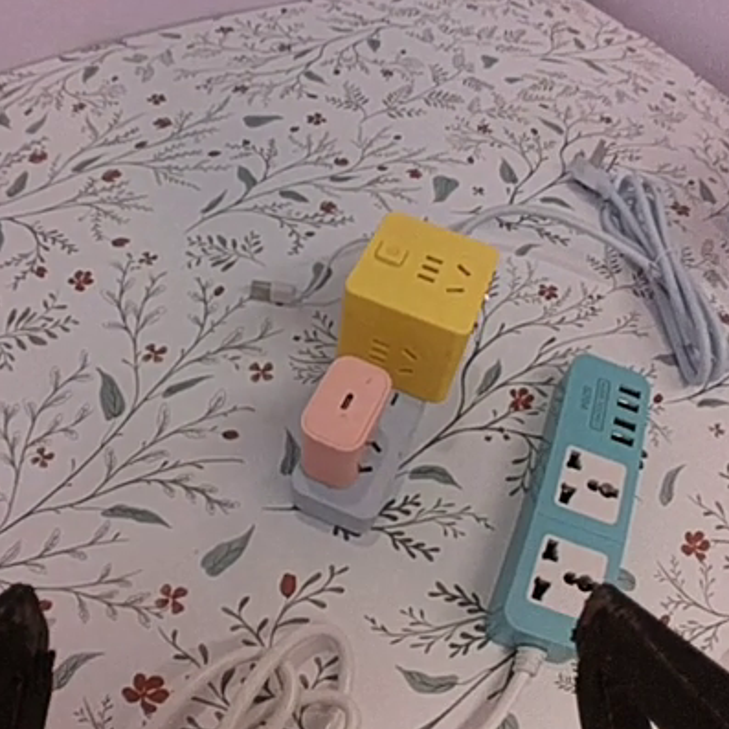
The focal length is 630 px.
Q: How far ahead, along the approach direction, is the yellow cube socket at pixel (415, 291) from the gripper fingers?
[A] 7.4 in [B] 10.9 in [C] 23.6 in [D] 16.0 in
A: A
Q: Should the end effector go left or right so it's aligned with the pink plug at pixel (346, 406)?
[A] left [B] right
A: B
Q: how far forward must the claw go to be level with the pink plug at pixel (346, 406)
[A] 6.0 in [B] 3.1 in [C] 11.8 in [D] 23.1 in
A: A
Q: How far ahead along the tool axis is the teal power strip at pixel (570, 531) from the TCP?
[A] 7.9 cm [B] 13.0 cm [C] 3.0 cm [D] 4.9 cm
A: B
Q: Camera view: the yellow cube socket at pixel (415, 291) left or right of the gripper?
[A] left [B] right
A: B
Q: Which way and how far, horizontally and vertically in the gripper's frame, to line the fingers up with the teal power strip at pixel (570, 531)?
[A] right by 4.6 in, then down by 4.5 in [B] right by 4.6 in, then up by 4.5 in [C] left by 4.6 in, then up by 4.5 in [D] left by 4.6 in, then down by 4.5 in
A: A
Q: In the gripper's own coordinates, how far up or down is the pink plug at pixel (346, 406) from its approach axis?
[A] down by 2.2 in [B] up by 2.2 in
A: A
